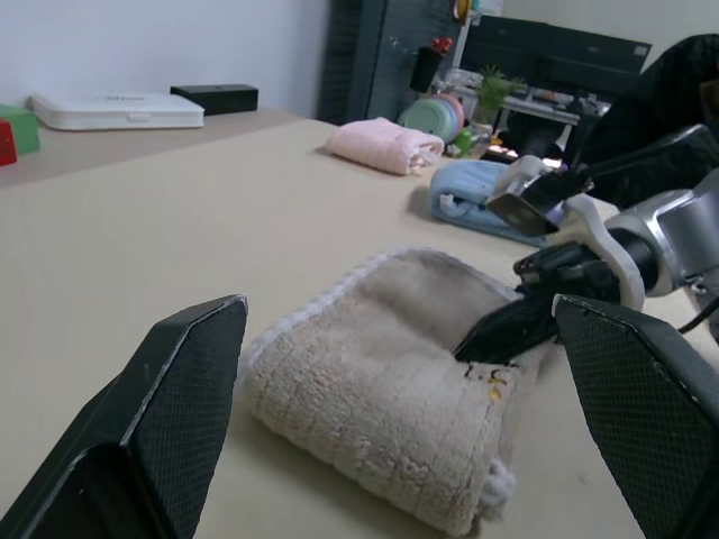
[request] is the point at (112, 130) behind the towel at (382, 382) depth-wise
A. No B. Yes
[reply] B. Yes
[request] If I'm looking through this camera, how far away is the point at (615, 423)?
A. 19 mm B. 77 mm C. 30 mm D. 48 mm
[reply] B. 77 mm
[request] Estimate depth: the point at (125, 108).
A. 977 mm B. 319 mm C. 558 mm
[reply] C. 558 mm
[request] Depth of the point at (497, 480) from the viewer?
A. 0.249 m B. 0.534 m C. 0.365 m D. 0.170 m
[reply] D. 0.170 m
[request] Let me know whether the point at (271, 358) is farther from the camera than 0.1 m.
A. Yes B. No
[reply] A. Yes
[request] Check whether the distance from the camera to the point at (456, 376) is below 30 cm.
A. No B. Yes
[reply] B. Yes
